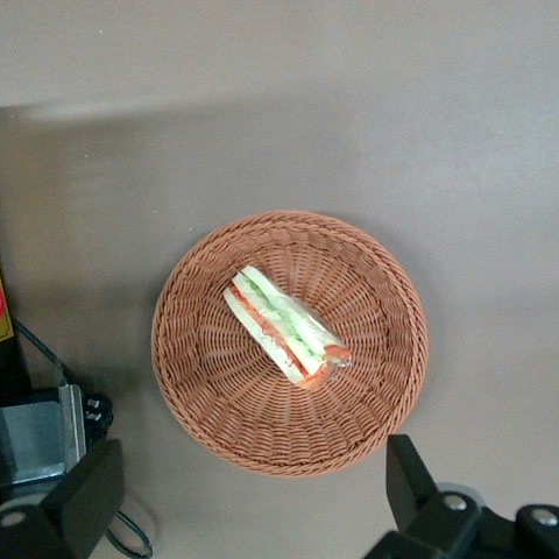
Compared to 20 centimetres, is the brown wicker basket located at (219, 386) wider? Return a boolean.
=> True
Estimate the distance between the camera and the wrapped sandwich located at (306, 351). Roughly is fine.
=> 41 centimetres
